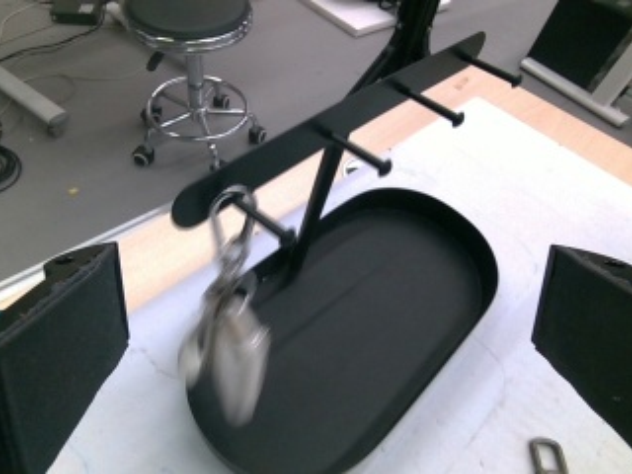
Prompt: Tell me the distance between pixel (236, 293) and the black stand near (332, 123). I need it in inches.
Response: 4

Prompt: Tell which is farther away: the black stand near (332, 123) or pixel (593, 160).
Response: pixel (593, 160)

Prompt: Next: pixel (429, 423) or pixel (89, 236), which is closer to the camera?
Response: pixel (429, 423)

